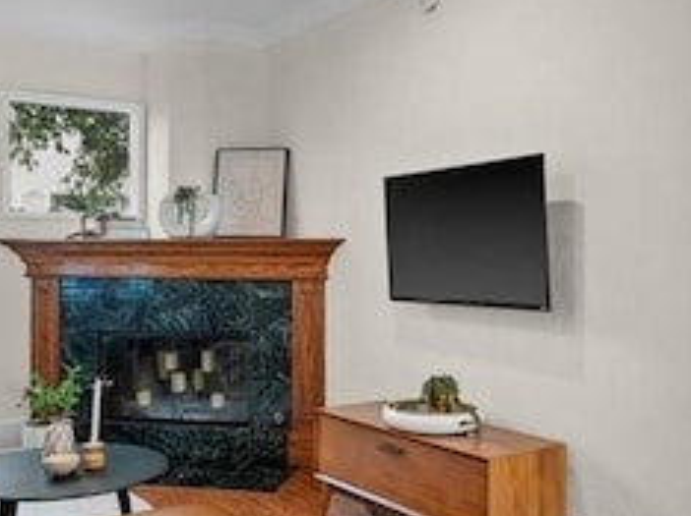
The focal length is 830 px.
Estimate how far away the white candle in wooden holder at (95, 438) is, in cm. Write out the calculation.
Edges: (96, 376), (96, 473)
Real span ≈ 35.9 cm
Span in the image = 473 - 376 = 97 px
Distance from the camera = focal length · real span / span in the image = 830 · 35.9 / 97 = 307.2 cm
